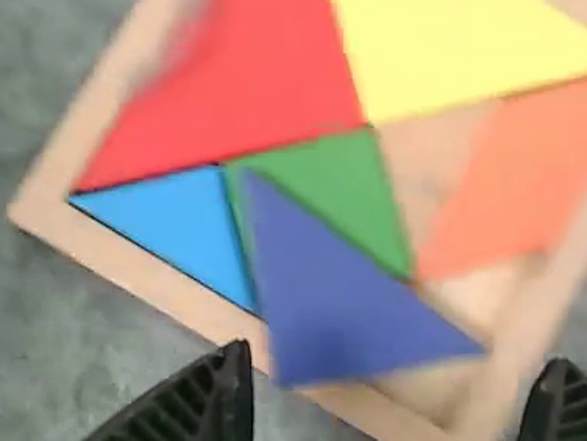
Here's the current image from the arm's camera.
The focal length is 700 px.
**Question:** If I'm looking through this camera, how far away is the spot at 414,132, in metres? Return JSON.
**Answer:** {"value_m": 0.167}

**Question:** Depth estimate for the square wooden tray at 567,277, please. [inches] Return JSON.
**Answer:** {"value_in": 6.5}

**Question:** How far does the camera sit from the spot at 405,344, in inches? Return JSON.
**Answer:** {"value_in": 6.1}

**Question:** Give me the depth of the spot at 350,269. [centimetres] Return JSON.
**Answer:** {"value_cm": 15.8}

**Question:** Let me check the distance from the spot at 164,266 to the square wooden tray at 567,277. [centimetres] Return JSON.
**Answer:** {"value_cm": 9.4}

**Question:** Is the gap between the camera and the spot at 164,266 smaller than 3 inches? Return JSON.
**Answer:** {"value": false}

